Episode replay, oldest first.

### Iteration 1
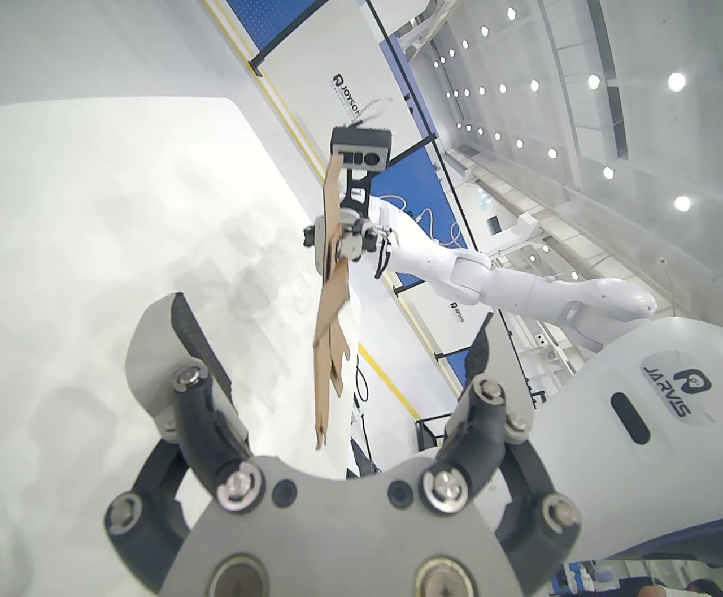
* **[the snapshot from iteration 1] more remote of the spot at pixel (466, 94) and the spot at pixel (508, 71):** spot at pixel (466, 94)

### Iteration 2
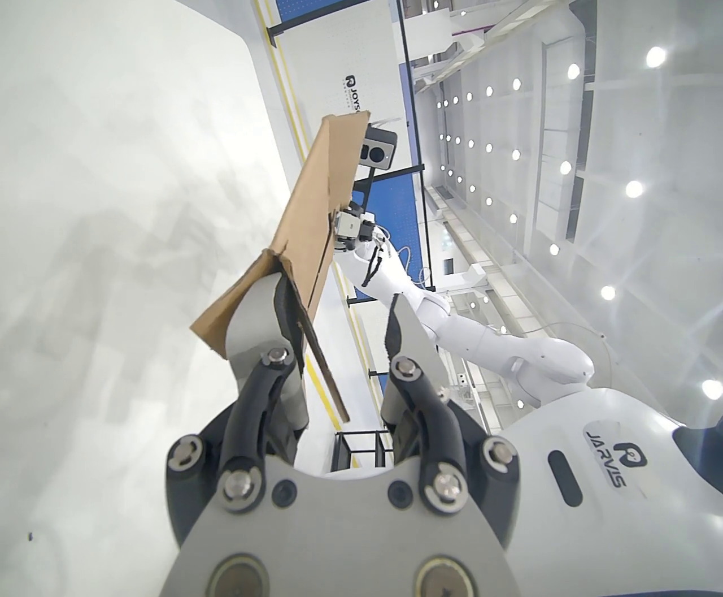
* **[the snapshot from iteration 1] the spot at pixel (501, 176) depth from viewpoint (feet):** 19.4

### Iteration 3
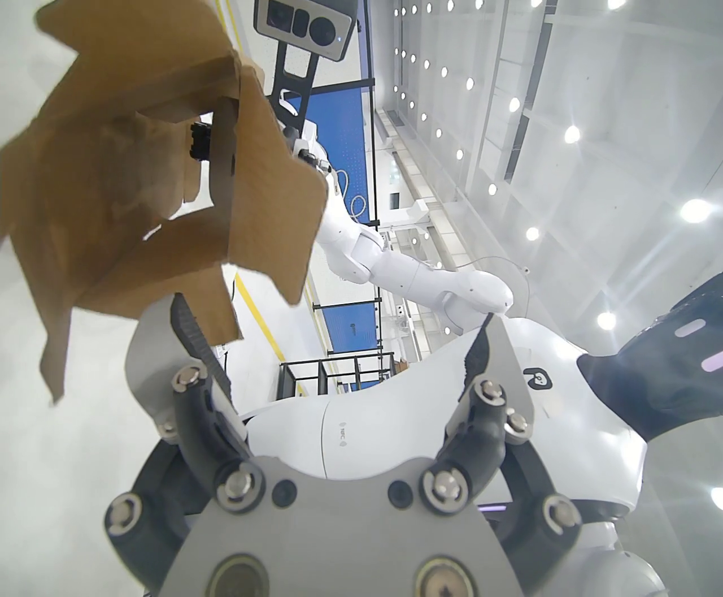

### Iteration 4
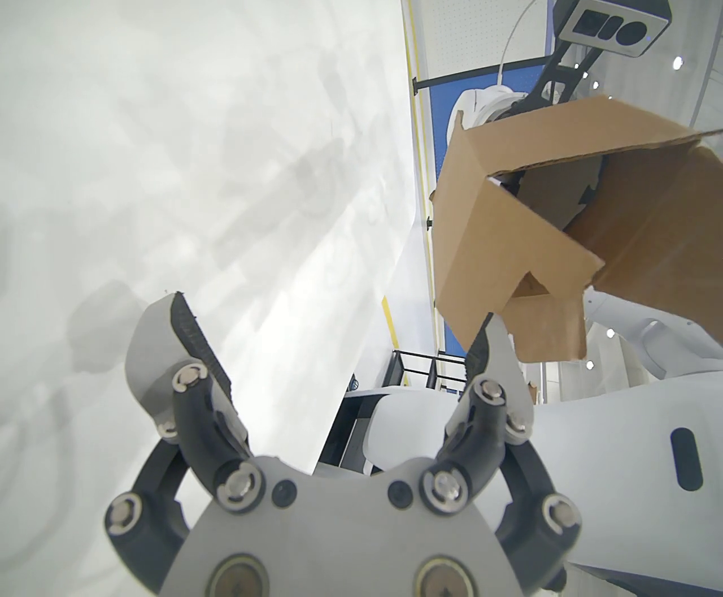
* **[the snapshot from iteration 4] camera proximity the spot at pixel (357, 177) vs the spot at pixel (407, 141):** spot at pixel (357, 177)
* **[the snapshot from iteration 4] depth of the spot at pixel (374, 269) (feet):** 1.5
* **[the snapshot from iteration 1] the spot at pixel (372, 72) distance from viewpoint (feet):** 7.6
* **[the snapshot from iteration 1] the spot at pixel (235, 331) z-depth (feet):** 1.1
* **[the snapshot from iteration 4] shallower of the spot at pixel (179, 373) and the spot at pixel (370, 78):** spot at pixel (179, 373)
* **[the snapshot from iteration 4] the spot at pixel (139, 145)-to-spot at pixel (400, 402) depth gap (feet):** 1.4
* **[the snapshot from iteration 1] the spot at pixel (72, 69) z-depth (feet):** 2.9
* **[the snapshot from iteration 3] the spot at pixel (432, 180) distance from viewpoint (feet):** 20.3
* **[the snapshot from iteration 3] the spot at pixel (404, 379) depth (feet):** 1.6
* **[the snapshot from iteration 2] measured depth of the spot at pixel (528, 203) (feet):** 15.9
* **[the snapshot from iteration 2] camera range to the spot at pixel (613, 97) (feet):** 9.6
